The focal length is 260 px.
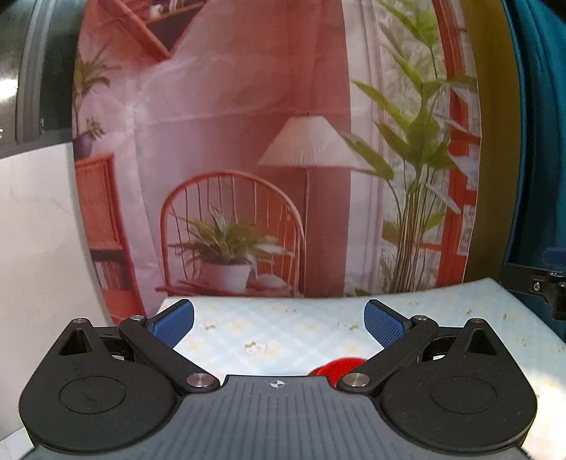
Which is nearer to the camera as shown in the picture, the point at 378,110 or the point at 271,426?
the point at 271,426

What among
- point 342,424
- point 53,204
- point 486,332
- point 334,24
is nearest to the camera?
point 342,424

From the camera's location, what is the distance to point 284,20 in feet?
1.51

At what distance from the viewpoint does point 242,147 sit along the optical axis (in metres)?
0.59

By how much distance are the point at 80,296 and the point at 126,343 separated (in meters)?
1.04

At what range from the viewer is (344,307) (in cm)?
58.2

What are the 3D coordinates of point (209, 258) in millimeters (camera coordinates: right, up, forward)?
(-181, -60, 702)

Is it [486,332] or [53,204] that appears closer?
[486,332]

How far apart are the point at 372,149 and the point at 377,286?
0.37m

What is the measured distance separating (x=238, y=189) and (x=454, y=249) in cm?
60.6

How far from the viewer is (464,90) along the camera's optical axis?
0.46m

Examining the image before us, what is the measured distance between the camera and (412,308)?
1.787ft

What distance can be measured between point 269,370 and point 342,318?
21.0 centimetres

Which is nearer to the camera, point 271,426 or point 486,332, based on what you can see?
point 271,426

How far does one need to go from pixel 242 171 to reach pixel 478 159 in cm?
62.5

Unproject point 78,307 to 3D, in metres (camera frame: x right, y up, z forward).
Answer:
(-0.786, -0.283, 0.794)

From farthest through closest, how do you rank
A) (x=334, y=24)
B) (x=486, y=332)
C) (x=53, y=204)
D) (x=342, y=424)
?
(x=53, y=204)
(x=334, y=24)
(x=486, y=332)
(x=342, y=424)

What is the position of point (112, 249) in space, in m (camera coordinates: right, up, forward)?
(-0.521, -0.043, 0.719)

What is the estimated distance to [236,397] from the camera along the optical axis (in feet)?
0.17

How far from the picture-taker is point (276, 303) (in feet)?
2.02

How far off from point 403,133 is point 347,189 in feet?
0.65

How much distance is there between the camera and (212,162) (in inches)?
23.87

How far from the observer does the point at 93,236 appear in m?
0.71
